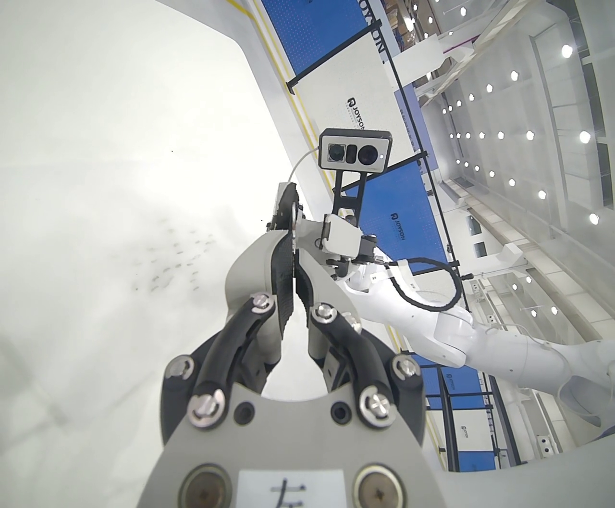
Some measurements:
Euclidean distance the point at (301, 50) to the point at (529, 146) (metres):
4.80
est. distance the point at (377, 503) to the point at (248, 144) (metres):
0.50
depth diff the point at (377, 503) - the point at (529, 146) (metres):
-4.11
